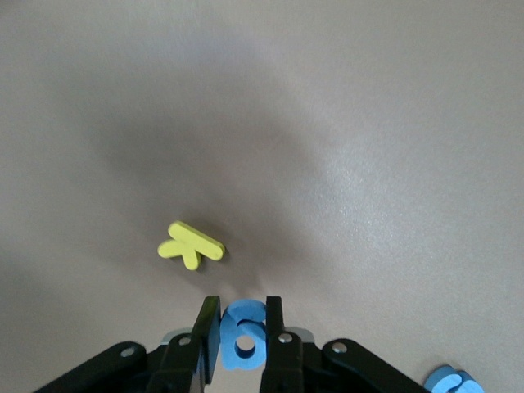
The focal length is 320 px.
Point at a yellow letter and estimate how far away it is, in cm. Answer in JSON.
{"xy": [191, 245], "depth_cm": 17.7}
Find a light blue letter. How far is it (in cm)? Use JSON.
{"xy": [245, 334], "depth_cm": 14.3}
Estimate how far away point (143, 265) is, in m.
0.189
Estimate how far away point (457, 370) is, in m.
0.190
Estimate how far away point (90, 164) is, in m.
0.181
